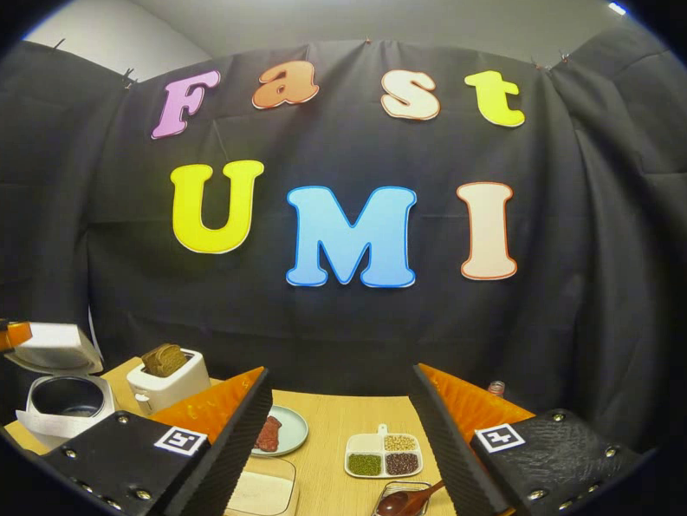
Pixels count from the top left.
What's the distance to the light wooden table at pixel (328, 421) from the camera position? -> Approximately 0.545 meters.
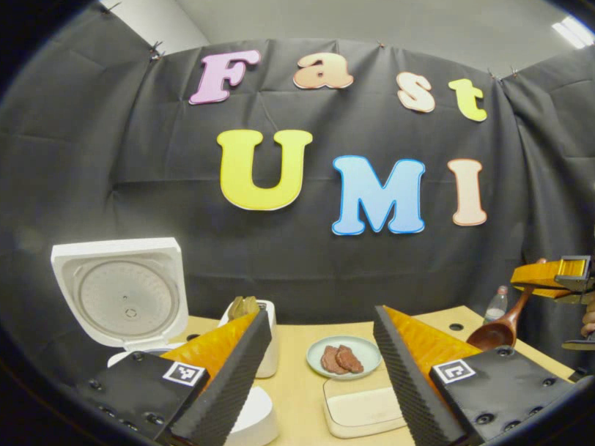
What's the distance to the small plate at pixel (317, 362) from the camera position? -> Approximately 0.575 meters.
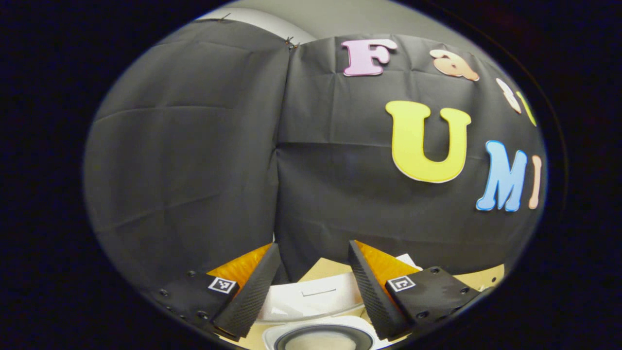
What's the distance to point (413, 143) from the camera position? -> Approximately 0.480 meters.
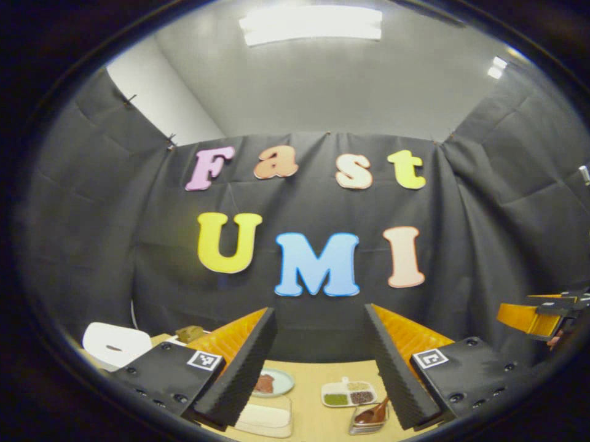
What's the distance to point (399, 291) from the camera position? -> Approximately 0.615 meters.
